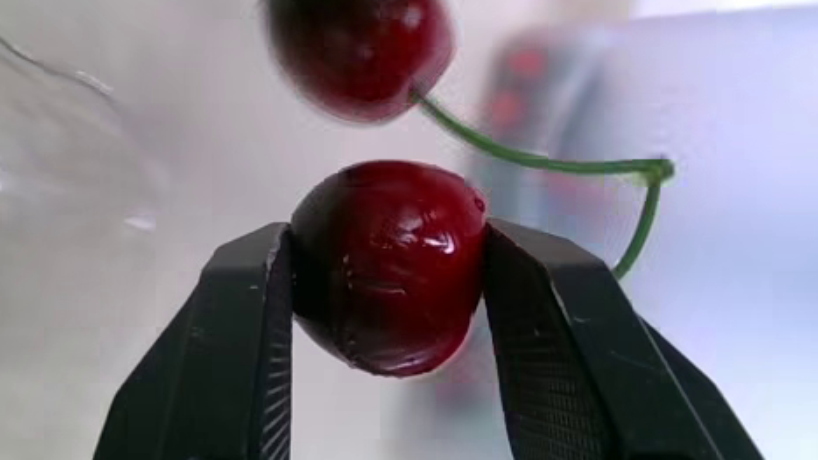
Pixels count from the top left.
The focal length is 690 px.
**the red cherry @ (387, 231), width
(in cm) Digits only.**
2.6

